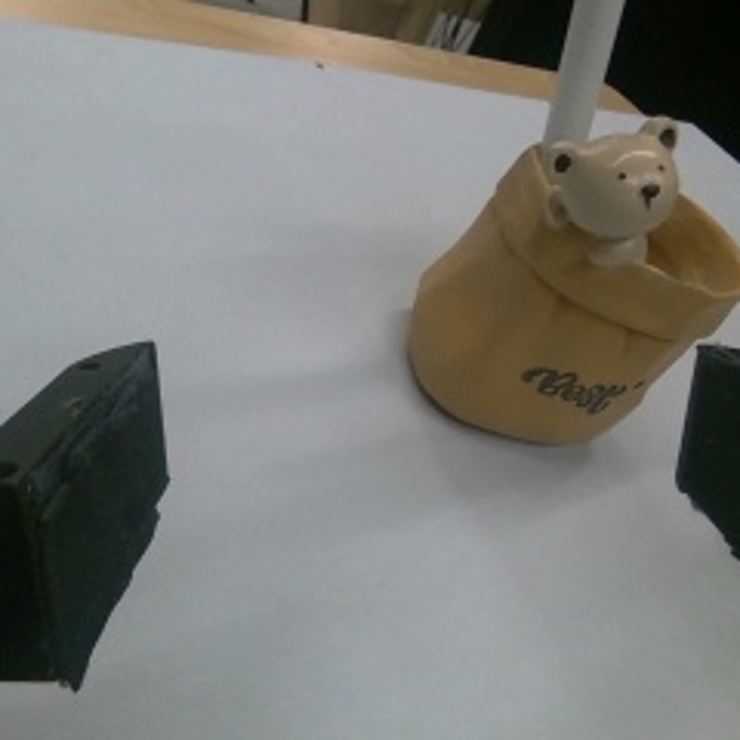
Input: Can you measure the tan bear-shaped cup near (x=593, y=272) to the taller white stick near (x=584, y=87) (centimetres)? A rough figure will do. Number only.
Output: 6
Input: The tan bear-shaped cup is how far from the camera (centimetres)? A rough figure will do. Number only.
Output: 18
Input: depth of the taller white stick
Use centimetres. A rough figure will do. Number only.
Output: 19
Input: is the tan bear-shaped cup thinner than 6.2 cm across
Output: Nope
